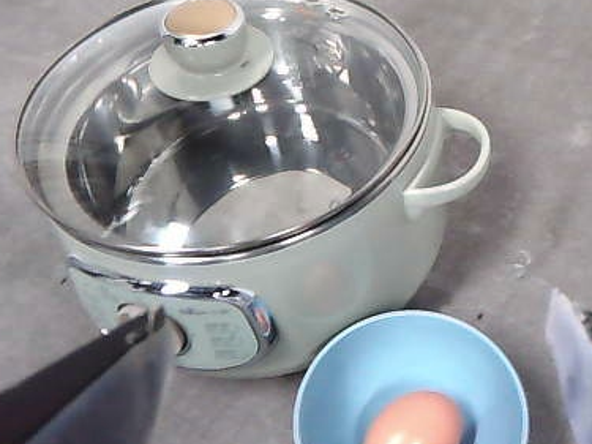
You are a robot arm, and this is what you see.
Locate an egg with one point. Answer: (412,438)
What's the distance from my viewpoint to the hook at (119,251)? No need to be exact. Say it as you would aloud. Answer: not in this picture
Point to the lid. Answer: (324,112)
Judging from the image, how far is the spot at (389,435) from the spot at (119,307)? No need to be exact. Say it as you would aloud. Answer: six inches
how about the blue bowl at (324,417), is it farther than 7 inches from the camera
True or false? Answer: true
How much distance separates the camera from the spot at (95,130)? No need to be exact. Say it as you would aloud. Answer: eighteen inches
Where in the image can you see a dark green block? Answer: not in this picture
